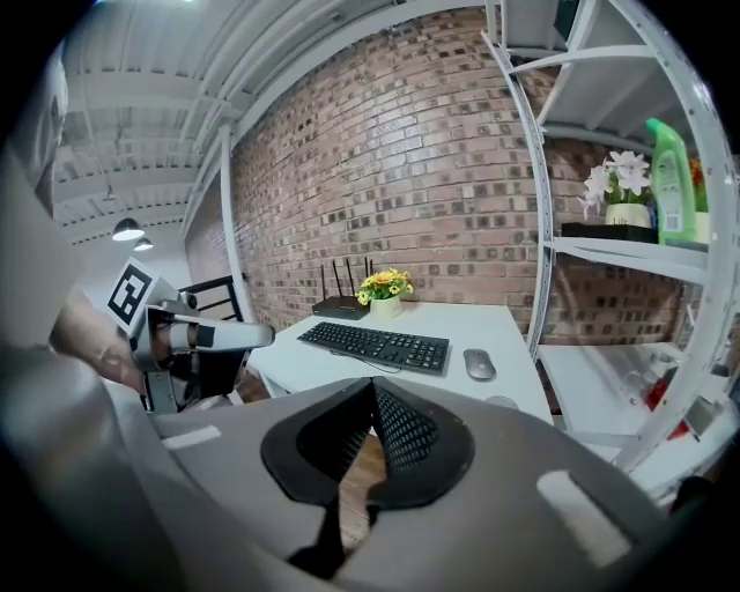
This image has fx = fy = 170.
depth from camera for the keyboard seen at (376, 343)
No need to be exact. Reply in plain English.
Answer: Around 438 millimetres.
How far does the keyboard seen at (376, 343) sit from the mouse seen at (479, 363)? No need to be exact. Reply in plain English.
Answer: Just about 246 millimetres.
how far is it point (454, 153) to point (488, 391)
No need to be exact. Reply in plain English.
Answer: Roughly 778 millimetres in a straight line.
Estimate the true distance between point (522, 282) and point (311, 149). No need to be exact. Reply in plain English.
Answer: I get 1267 millimetres.
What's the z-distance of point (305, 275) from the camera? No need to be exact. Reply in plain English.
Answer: Looks like 1127 millimetres.
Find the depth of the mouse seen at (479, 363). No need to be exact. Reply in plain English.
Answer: Looks like 315 millimetres.
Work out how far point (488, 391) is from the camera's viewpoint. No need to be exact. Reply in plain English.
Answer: The camera is 264 millimetres from point (488, 391).
